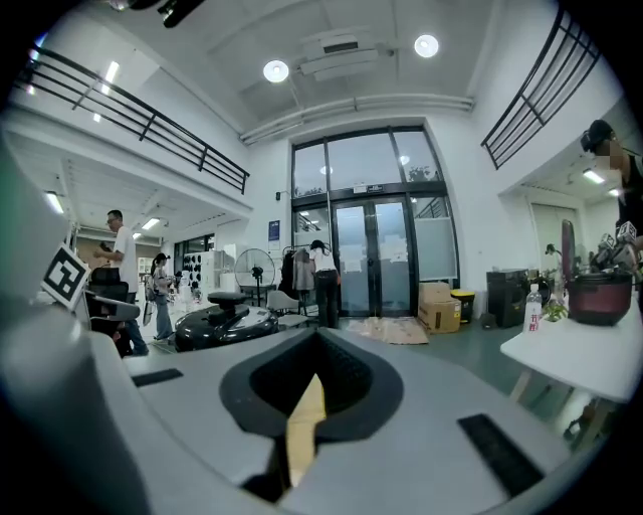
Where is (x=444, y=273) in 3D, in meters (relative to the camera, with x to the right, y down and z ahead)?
(2.526, 0.366, 2.546)

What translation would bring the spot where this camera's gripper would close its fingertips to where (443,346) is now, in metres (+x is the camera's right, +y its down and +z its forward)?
(1.573, 1.102, 1.317)

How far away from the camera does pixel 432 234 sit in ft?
8.698

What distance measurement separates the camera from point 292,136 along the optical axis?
3342 mm

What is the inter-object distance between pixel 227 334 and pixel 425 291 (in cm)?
280.5

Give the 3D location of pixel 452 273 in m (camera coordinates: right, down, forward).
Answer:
(2.708, 0.369, 2.495)

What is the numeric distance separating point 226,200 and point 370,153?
11.177 feet

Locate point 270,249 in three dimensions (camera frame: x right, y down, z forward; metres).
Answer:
(-1.068, -0.110, 3.249)

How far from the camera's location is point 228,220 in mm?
3691

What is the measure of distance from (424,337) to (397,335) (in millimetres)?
394

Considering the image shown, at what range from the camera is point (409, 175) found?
9.330 feet

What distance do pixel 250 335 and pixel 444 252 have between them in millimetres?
3533

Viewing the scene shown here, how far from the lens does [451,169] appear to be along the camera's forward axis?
2.298 metres

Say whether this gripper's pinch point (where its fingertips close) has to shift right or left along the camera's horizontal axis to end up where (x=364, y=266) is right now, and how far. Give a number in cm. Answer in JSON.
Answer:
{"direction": "right", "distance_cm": 90.9}

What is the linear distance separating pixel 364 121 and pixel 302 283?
3.993m

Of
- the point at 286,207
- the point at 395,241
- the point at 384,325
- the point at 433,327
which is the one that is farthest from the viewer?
the point at 286,207

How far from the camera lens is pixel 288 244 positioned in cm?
329.4

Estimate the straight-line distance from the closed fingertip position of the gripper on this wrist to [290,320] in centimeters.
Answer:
185.5

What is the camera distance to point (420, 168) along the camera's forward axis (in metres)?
2.784

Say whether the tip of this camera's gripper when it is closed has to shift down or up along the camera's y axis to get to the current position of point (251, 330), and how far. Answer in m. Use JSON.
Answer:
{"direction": "down", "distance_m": 0.093}

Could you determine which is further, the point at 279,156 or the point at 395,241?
the point at 279,156

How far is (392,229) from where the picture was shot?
2862 mm

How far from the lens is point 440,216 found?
2.639m

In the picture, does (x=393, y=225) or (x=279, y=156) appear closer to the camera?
(x=393, y=225)

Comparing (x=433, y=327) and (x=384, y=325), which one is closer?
(x=433, y=327)

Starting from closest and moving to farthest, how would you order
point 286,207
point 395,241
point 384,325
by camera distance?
point 384,325
point 395,241
point 286,207

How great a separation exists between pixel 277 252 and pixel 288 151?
265.6 centimetres
